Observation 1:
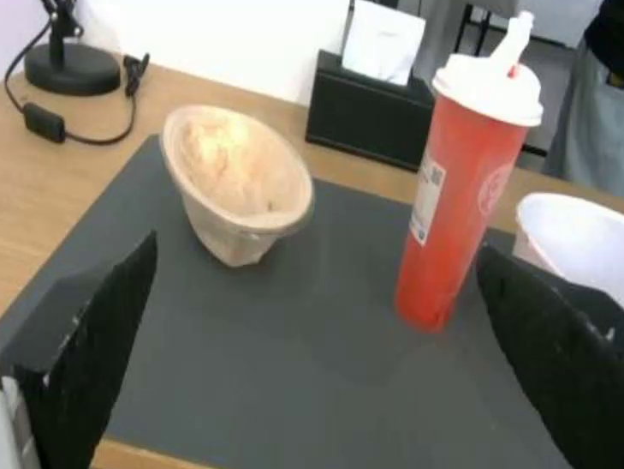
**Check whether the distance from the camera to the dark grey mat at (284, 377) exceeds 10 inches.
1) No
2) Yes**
2

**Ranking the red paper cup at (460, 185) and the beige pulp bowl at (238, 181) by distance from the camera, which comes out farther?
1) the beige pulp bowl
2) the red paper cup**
1

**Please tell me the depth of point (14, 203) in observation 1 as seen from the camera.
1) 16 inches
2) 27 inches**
1

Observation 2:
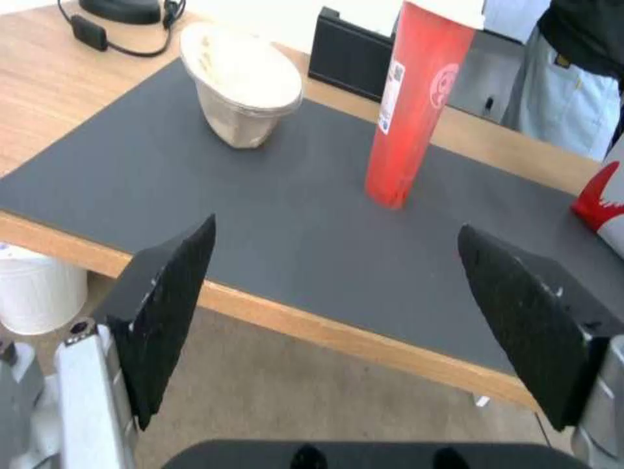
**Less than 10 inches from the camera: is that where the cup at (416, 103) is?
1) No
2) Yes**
1

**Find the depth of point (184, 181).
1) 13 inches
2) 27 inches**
1

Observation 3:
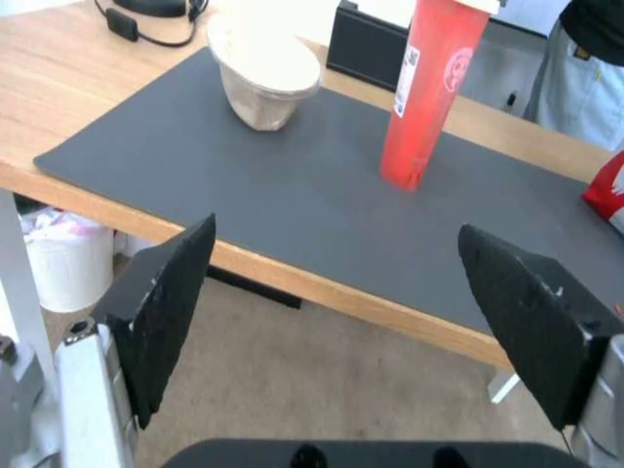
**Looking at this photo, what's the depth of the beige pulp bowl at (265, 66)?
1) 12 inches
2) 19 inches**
2

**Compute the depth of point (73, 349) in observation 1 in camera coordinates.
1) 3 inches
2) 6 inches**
1

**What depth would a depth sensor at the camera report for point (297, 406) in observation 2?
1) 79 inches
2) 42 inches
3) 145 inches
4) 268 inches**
2

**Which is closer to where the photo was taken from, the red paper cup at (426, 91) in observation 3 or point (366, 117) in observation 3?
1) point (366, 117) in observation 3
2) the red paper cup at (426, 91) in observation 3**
2

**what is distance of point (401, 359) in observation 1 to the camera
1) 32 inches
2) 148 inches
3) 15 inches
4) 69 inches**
3

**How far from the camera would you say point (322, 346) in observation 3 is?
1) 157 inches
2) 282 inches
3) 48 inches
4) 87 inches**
3

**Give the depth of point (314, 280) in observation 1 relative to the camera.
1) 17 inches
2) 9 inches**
1

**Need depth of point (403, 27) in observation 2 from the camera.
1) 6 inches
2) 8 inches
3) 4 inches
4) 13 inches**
4

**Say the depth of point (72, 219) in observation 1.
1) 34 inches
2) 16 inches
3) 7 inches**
2

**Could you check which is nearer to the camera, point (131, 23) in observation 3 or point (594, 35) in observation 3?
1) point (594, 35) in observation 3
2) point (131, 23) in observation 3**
2

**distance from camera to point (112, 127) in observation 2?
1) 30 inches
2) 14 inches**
2

